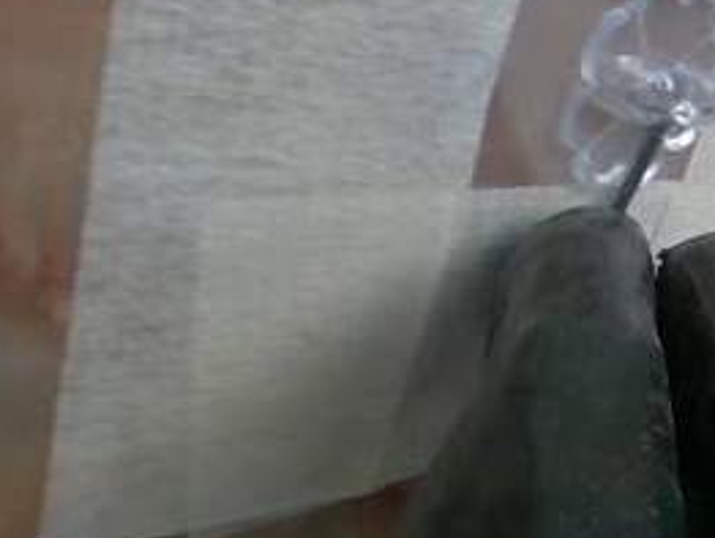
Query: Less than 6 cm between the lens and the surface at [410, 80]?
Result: No.
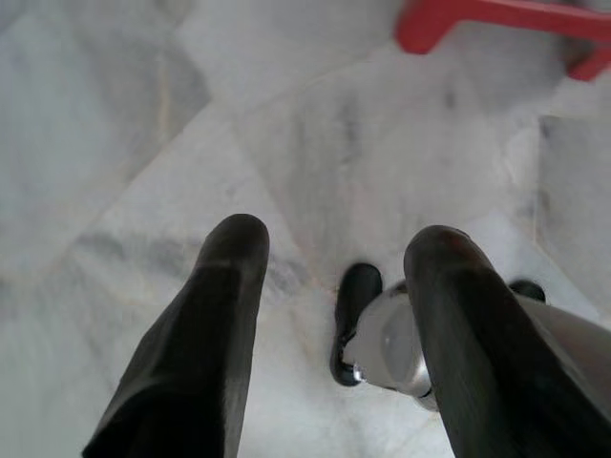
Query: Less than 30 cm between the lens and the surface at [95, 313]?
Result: No.
